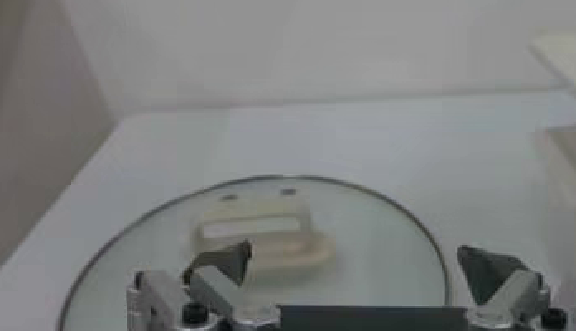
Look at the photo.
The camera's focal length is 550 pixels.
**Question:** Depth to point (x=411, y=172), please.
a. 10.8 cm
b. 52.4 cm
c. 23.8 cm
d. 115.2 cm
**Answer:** b

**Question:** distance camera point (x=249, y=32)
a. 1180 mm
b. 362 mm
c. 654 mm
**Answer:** c

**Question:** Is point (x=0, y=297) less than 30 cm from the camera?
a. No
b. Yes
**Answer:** a

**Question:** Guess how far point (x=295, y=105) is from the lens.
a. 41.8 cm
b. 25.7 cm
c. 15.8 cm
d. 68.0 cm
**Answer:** d

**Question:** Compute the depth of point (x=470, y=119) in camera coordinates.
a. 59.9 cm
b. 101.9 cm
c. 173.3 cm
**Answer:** a

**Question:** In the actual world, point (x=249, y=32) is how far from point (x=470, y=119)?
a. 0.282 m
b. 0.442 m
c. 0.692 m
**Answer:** a

